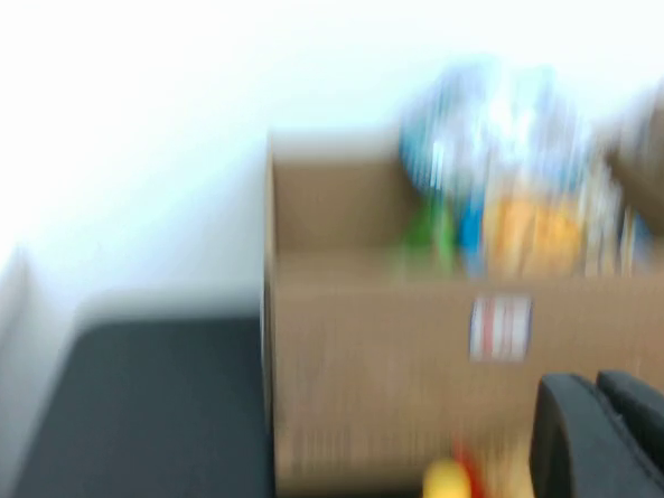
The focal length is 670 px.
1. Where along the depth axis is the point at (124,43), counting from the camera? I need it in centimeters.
54.3 centimeters.
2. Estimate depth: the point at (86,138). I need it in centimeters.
Somewhere near 57.7 centimeters.
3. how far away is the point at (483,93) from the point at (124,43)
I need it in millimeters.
Estimated: 288 millimeters.
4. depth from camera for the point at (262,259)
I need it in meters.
I'd estimate 0.647 meters.
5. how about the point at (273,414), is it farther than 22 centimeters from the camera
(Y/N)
Y
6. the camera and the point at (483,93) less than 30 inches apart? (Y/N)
Y
